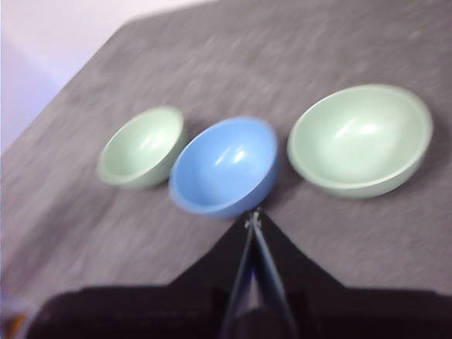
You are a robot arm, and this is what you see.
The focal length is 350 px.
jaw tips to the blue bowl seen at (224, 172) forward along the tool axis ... 12 in
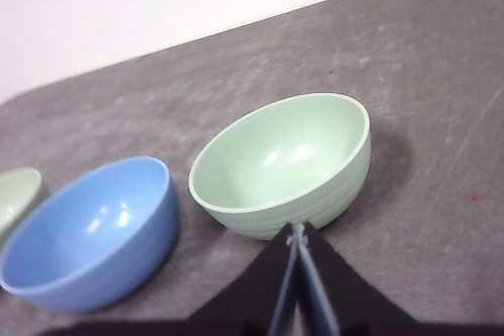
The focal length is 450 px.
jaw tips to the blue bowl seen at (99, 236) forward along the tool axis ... 9 in
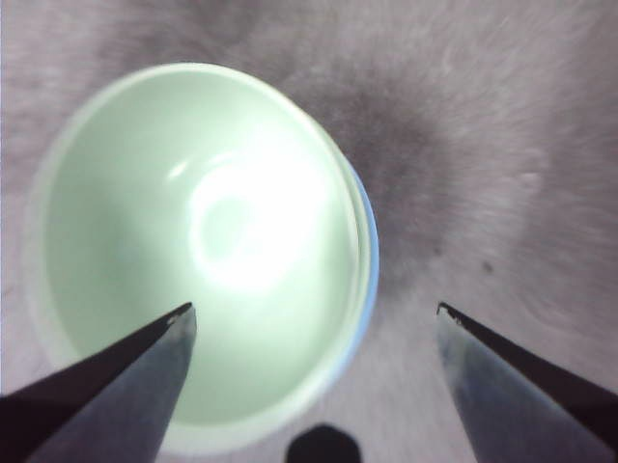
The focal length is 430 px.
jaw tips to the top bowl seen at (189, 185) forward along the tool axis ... 4 in
